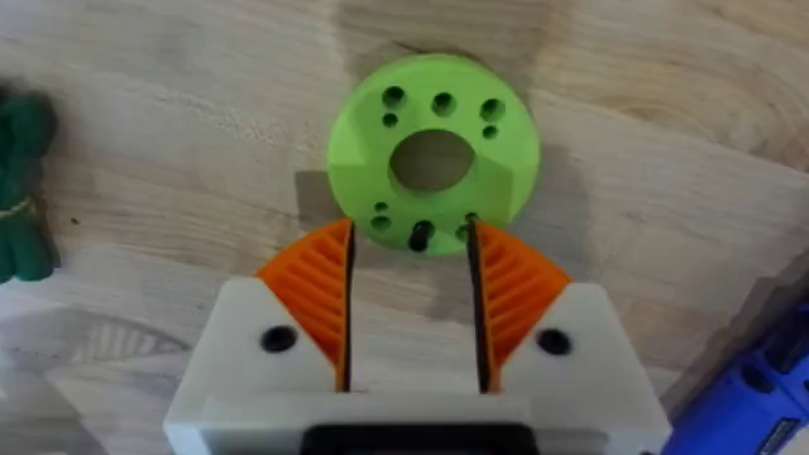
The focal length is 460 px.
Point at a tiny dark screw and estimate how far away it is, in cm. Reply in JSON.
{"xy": [419, 235], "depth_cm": 20.3}
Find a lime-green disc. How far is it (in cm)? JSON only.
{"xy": [362, 158], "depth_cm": 18.9}
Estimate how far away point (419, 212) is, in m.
0.203
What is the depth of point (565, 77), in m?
0.193
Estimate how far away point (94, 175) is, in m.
0.213
